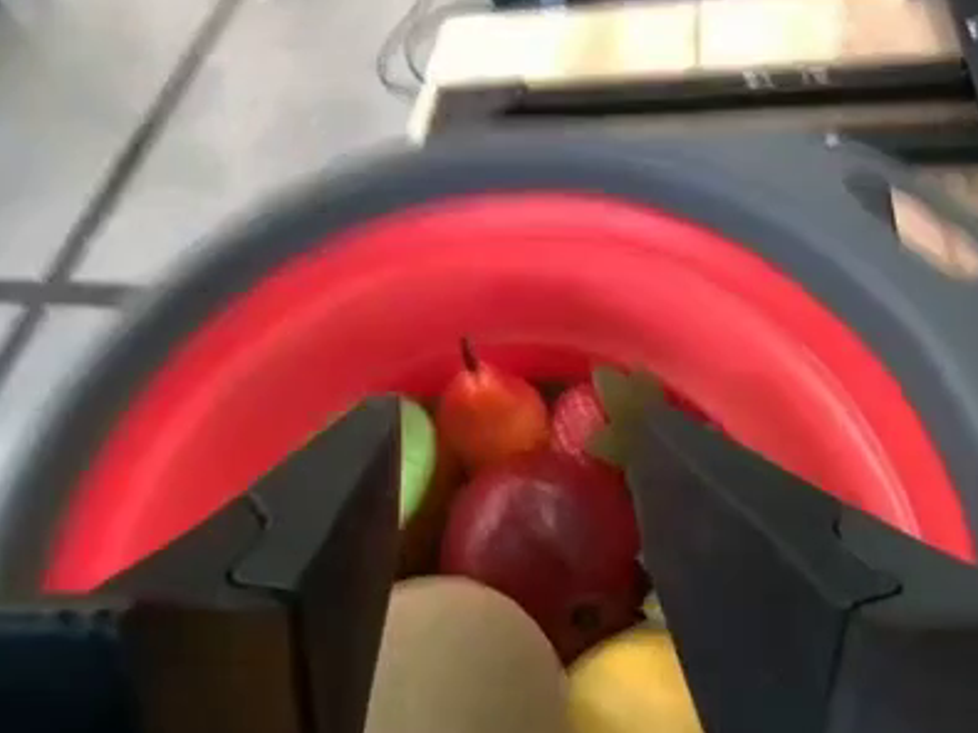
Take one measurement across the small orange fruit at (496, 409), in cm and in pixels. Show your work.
True span ≈ 2.6 cm
Edges: (461, 466), (518, 376)
Span in the image = sqrt((518 - 461)^2 + (466 - 376)^2) = 107 px
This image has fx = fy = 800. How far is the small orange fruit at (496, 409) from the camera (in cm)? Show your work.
Depth = focal length * true span / span in the image = 800 * 2.6 / 107 = 19.4 cm
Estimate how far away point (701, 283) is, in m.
0.184
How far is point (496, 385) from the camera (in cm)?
19.8
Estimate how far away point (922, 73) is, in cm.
46.6
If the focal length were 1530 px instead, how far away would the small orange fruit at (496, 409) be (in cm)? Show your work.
Depth = focal length * true span / span in the image = 1530 * 2.6 / 107 = 37.2 cm
